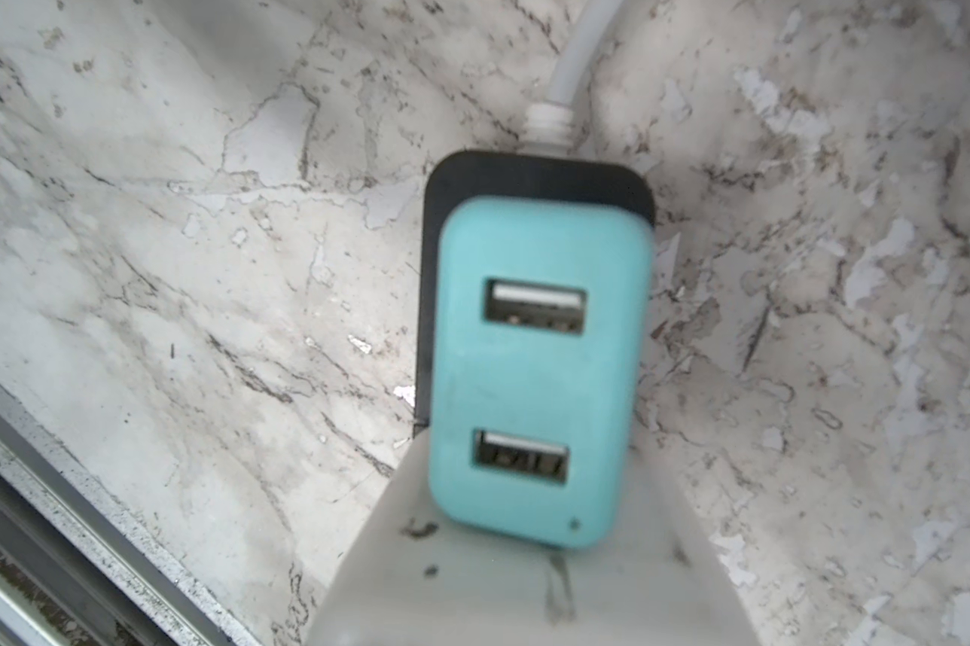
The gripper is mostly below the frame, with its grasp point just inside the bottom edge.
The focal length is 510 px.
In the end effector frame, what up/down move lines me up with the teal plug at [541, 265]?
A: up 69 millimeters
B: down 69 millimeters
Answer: A
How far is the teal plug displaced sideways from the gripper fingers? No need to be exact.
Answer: Right 3 millimeters.
